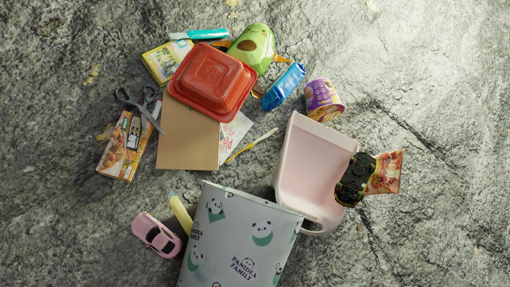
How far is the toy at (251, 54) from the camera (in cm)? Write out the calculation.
Edge pixels: (215, 41), (260, 98)
Real size ~ 19.6 cm
Size in the image = sqrt((260 - 215)**2 + (98 - 41)**2) = 73 px
Focal length ~ 370 px
Distance from the camera = focal length * real size / size in the image = 370 * 19.6 / 73 = 99.3 cm
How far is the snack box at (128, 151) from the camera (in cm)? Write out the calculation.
Edge pixels: (139, 115), (112, 177)
Real size ~ 15.2 cm
Size in the image = sqrt((139 - 112)**2 + (177 - 115)**2) = 68 px
Distance from the camera = focal length * real size / size in the image = 370 * 15.2 / 68 = 82.7 cm
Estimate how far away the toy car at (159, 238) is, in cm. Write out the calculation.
Edge pixels: (134, 218), (177, 254)
Real size ~ 12.3 cm
Size in the image = sqrt((177 - 134)**2 + (254 - 218)**2) = 56 px
Distance from the camera = focal length * real size / size in the image = 370 * 12.3 / 56 = 81.3 cm
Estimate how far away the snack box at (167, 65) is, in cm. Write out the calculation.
Edge pixels: (149, 73), (192, 41)
Real size ~ 13.5 cm
Size in the image = sqrt((192 - 149)**2 + (73 - 41)**2) = 54 px
Distance from the camera = focal length * real size / size in the image = 370 * 13.5 / 54 = 92.5 cm
